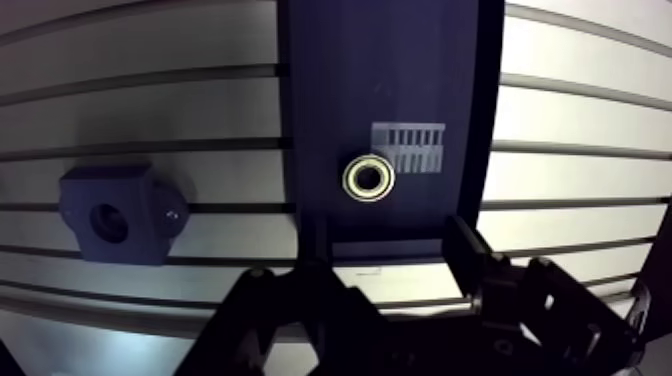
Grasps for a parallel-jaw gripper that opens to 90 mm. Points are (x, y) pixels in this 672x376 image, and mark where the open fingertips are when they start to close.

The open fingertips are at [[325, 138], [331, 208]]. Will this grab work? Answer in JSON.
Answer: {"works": false, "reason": "misses"}

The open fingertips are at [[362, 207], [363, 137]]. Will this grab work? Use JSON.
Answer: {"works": true}

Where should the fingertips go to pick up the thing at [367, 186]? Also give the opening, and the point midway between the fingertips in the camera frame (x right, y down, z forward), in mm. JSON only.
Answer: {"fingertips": [[327, 187], [404, 160]], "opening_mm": 55, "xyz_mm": [30, -12, 257]}

